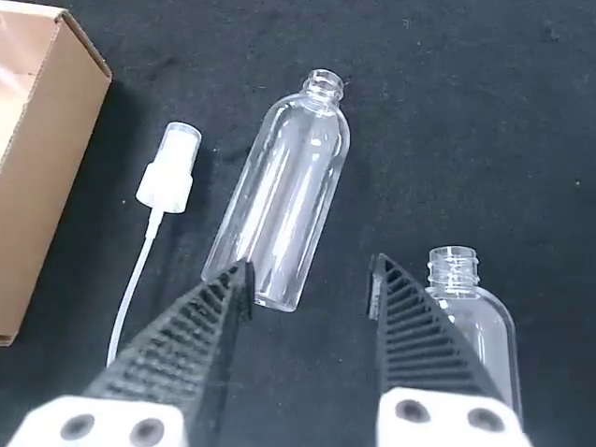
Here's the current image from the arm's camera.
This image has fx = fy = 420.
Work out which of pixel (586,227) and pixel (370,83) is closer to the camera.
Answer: pixel (586,227)
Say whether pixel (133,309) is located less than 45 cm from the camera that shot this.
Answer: yes
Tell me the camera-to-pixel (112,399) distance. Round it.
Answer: about 8 cm
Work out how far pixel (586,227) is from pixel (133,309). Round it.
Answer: about 21 cm
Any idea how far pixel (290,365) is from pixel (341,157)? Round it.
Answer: about 9 cm
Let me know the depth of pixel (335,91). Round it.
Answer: about 20 cm
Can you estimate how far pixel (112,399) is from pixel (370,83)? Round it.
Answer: about 19 cm
